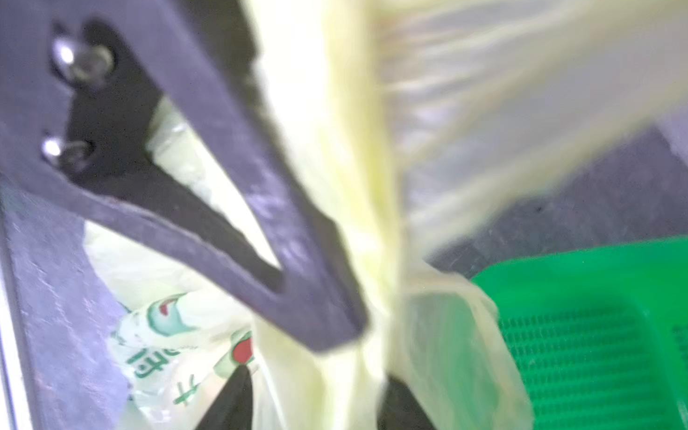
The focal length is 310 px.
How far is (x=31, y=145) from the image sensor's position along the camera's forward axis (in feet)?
0.18

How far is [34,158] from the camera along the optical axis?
57 mm

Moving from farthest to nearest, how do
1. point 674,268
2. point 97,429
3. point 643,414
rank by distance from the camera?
point 643,414
point 97,429
point 674,268

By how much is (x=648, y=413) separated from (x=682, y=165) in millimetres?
243

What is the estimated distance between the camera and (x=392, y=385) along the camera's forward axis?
0.08 m

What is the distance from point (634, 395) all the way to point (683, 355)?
2.08 inches

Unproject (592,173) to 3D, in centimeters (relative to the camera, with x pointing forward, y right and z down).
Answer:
(36.1, 26.8, -4.3)

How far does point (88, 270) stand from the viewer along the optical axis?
1.008 feet

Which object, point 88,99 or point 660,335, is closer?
point 88,99

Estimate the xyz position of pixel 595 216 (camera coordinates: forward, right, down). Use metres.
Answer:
(0.352, 0.263, 0.001)

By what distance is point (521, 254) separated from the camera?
0.34m

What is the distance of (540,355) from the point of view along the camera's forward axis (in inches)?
12.48

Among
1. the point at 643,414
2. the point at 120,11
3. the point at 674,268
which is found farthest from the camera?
the point at 643,414

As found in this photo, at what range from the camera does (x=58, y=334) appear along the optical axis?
0.966 feet

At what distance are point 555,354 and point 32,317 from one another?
0.51 meters

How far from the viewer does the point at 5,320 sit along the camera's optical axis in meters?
0.29

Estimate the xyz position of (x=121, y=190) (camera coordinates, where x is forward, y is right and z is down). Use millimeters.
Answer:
(64, -48, -5)

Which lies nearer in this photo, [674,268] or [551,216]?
[674,268]

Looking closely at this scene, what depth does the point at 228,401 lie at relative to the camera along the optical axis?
0.251 ft

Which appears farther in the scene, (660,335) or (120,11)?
(660,335)

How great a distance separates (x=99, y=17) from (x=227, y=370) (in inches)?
7.40

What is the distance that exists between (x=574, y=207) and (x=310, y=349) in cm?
38.0
